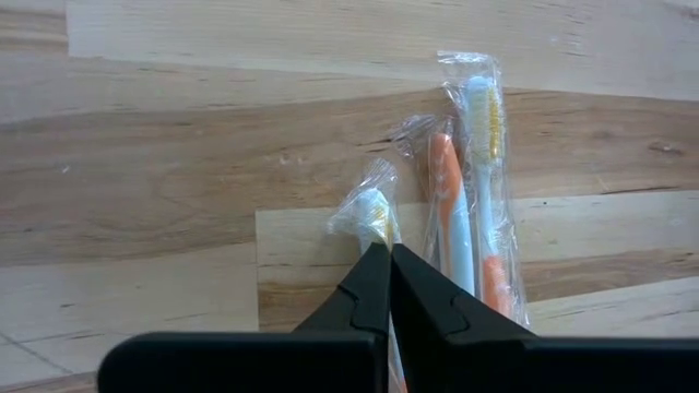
Please compare the point at (625, 209) and the point at (125, 176) and say which is nearer to the camera.
The point at (125, 176) is in front.
Next, the distance between the point at (47, 126) and the point at (78, 111). Use cm.
0.8 cm
Compute the depth of the point at (44, 230) in camera coordinates. Use cm.
9.4 cm, roughly.
